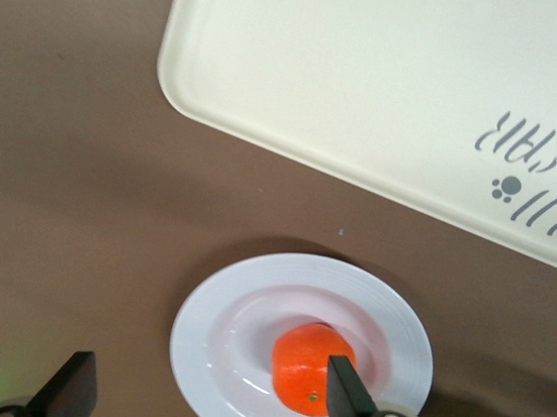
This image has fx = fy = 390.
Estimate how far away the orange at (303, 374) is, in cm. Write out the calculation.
True size ~ 7.4 cm
Edges: (285, 405), (331, 328)
Apparent size = sqrt((331 - 285)**2 + (405 - 328)**2) = 90 px
Distance = focal length * true size / apparent size = 390 * 7.4 / 90 = 32.1 cm
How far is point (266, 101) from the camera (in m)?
0.290
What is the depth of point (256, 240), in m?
0.336
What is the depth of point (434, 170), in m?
0.286
